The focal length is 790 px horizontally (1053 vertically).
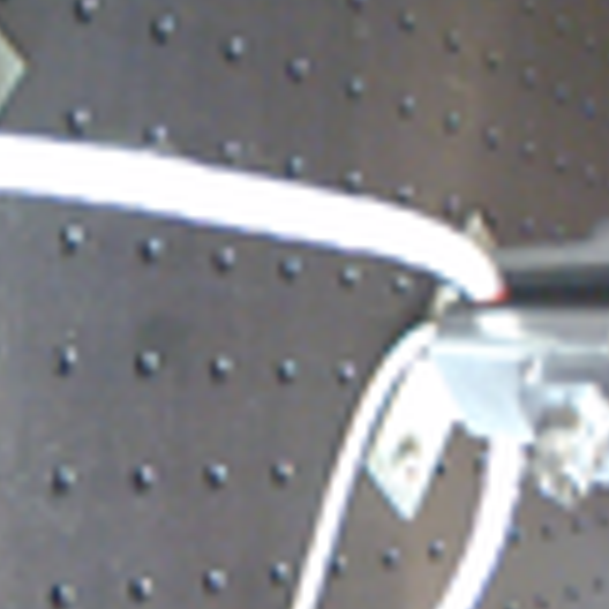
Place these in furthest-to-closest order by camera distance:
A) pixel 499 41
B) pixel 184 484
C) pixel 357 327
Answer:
pixel 499 41 → pixel 357 327 → pixel 184 484

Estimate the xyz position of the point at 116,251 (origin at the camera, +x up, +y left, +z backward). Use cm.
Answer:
(1.1, 5.3, -22.0)

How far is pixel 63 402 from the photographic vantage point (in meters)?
0.210

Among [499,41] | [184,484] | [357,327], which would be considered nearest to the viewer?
[184,484]

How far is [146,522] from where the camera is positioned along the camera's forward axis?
0.738ft

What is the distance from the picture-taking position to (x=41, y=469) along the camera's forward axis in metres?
0.206

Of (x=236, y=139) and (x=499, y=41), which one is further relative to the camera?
(x=499, y=41)

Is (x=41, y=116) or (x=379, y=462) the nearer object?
(x=41, y=116)

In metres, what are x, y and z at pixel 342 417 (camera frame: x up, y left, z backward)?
(-0.029, -0.013, -0.270)

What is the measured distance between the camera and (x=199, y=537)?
0.236 m

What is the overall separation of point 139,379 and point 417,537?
0.408 ft

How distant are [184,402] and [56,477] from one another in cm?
4.3

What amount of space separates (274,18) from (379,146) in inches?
2.13

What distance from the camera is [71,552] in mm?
210

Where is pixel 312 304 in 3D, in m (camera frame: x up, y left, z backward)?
(0.000, -0.003, -0.262)

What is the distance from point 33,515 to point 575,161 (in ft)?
0.888

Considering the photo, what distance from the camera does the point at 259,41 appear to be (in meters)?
0.249

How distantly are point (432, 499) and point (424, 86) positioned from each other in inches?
4.68

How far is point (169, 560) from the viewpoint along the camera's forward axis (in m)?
0.230

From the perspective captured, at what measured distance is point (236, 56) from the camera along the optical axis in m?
0.245

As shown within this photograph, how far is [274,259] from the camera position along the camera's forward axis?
0.253 meters

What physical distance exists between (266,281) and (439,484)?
3.91 inches

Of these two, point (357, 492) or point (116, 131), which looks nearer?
point (116, 131)
